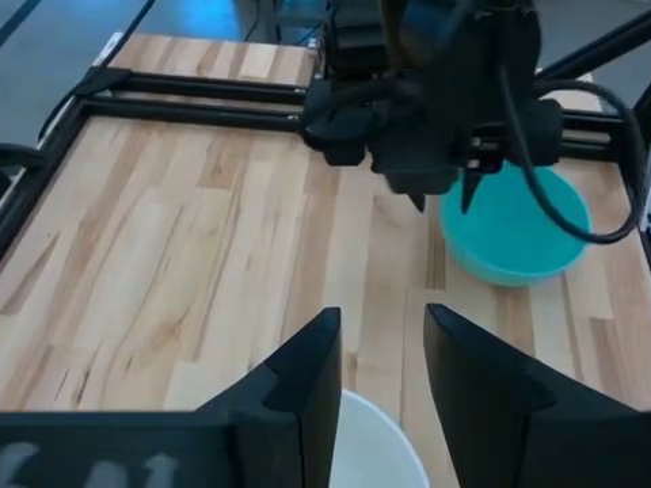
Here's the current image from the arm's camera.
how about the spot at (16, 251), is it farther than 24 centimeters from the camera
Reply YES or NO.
YES
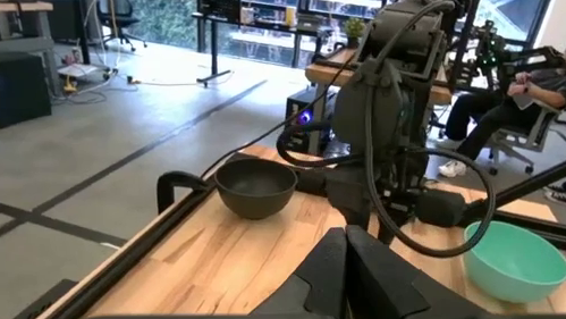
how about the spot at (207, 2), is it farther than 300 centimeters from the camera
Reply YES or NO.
YES
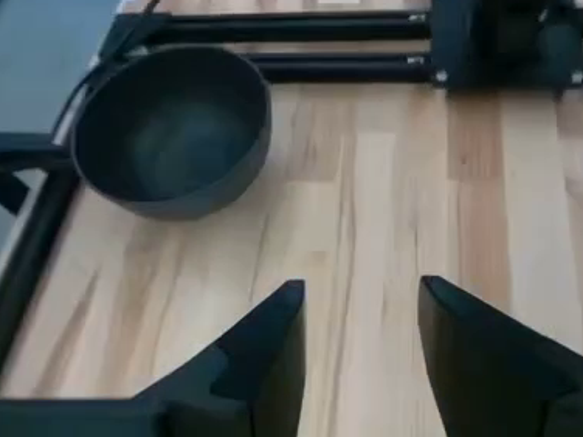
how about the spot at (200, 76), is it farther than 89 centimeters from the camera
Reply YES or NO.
NO
